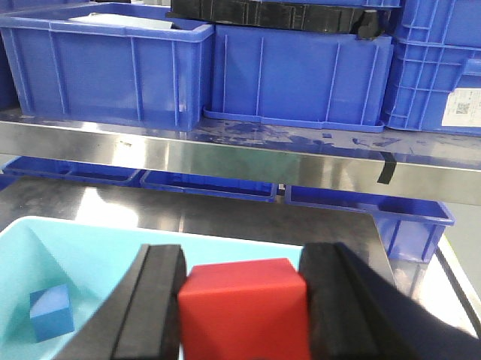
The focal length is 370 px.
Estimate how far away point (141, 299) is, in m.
0.086
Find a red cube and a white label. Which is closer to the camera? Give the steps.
Red cube: at (244, 309), depth ≈ 9.6 cm
White label: at (463, 106), depth ≈ 70.6 cm
Compare the depths: 9.6 < 70.6
Closer: red cube
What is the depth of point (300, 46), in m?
0.680
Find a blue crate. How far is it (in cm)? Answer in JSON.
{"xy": [411, 225], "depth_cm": 108.6}
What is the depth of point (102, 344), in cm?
7.4
